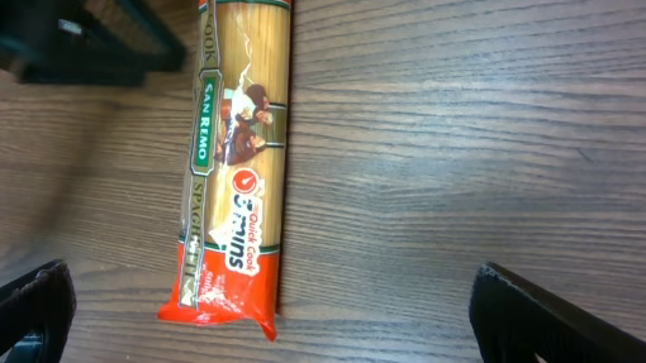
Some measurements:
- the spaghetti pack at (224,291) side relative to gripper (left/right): Left.
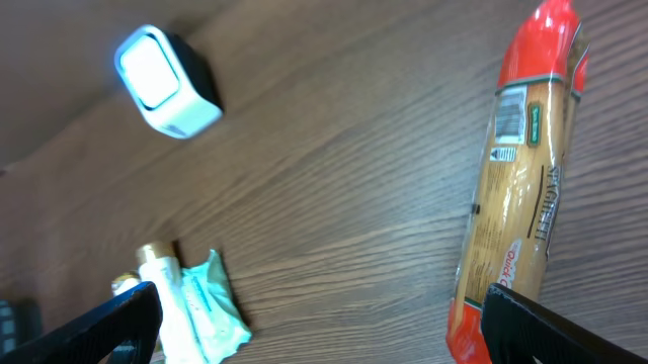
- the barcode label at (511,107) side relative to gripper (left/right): Right.
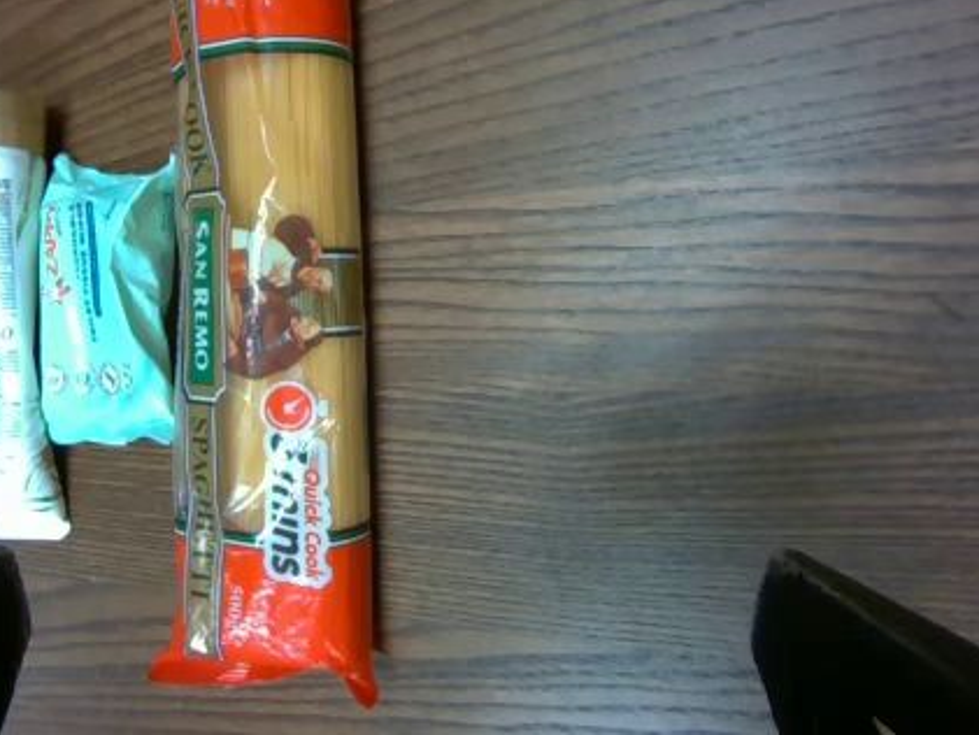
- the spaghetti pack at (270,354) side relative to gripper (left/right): Left.
